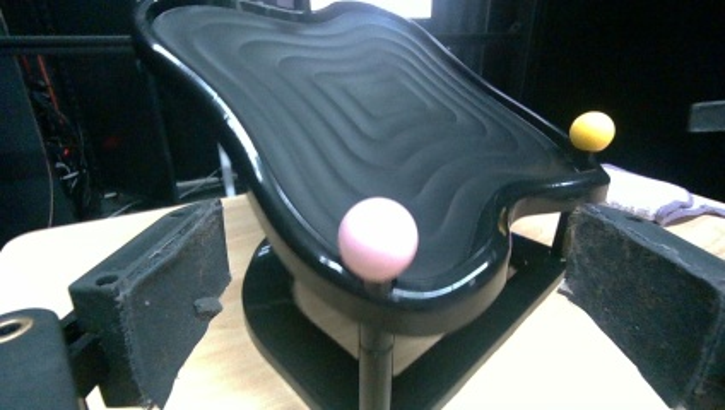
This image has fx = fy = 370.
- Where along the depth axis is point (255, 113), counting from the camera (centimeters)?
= 20.8
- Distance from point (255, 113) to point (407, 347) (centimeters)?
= 17.8
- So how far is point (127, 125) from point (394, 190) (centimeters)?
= 166.7
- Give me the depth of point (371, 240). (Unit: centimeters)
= 13.0
